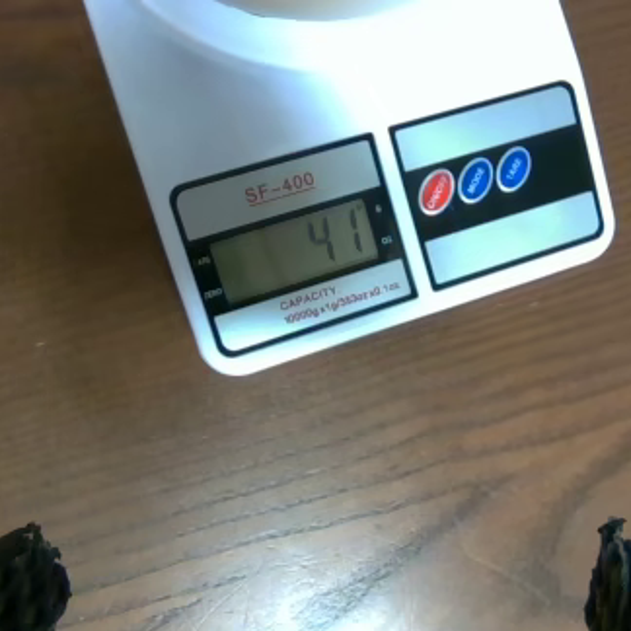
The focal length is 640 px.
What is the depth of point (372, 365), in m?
0.223
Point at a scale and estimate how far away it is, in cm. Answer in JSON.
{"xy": [369, 148], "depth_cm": 20.4}
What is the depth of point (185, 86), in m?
0.190
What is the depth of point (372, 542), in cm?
22.1
